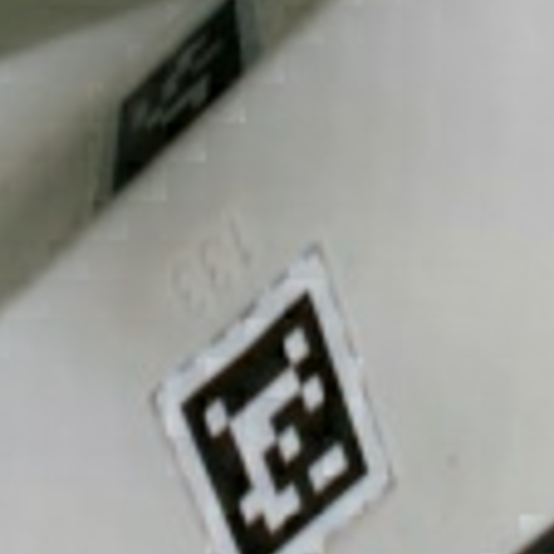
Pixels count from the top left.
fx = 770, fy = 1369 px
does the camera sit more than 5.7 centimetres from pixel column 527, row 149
yes

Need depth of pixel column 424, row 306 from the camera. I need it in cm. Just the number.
10.5

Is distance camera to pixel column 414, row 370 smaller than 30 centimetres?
yes

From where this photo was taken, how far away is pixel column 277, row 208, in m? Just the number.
0.099

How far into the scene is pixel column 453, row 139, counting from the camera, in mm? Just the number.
99

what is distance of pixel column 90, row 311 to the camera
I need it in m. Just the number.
0.100

